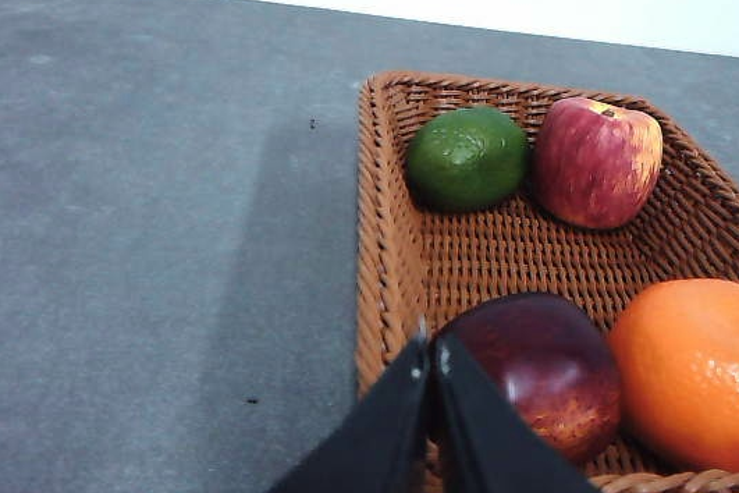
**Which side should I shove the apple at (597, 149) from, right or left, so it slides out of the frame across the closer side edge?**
left

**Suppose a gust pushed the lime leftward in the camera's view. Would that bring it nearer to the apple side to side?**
no

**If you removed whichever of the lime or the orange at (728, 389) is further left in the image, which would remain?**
the orange

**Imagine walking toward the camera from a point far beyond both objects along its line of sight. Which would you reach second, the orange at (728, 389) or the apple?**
the orange

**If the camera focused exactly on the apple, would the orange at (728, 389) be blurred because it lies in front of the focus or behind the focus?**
in front of the focus

